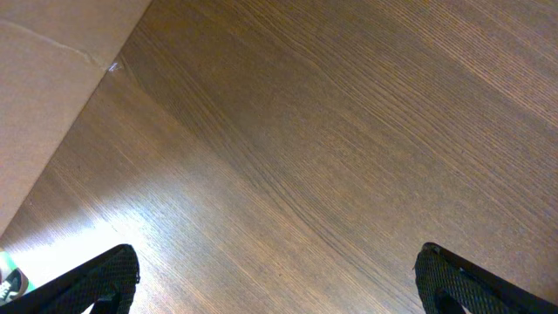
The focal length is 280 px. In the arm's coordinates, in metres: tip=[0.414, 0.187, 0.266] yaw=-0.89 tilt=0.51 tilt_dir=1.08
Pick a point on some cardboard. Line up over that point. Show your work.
Cardboard: at (63, 35)
Going straight down, the gripper lands at: (325, 186)
Error right in the image: about -0.331 m
Error up in the image: about 0.192 m
Image right, in the arm's axes = (cos(yaw), sin(yaw)) = (cos(-0.89), sin(-0.89)) = (0.629, -0.777)
Image up, in the arm's axes = (-sin(yaw), cos(yaw)) = (0.777, 0.629)
Move = error right * image right + error up * image up = -0.331 * (0.629, -0.777) + 0.192 * (0.777, 0.629) = (-0.059, 0.378) m
Goal = tip + move = (0.414, 0.187) + (-0.059, 0.378) = (0.355, 0.565) m
Length of the move = sqrt((-0.059)^2 + 0.378^2) = 0.383 m
Lined up already (within 0.02 m)? 0.383 >= 0.02, so no
